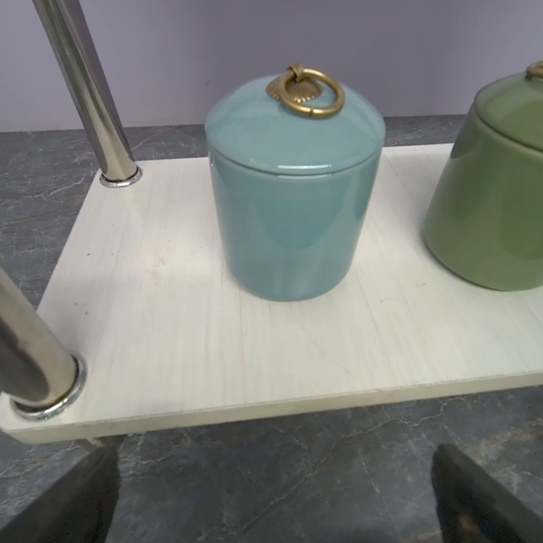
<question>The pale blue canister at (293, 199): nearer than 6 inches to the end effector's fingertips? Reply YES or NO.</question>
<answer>YES</answer>
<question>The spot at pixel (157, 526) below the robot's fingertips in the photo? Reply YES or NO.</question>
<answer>YES</answer>
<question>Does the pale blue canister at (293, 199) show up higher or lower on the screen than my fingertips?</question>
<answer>higher</answer>
